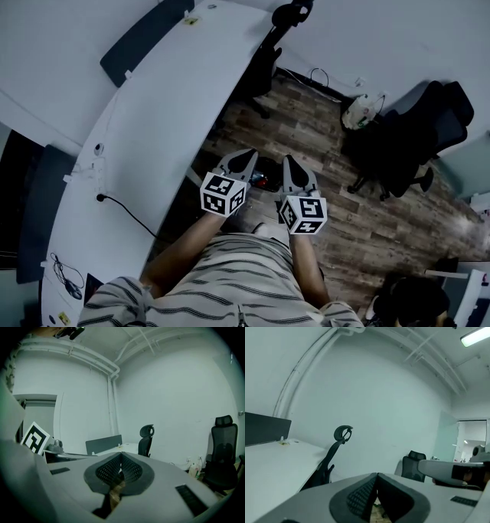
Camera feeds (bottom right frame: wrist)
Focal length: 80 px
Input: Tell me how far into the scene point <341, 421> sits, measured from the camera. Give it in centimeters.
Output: 119.7 cm
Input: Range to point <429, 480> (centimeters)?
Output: 158.5 cm
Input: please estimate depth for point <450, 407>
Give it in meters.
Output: 1.982 m
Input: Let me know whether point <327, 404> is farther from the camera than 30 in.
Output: yes
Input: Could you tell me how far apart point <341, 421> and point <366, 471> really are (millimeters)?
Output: 914 mm
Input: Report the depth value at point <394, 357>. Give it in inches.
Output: 59.4 in
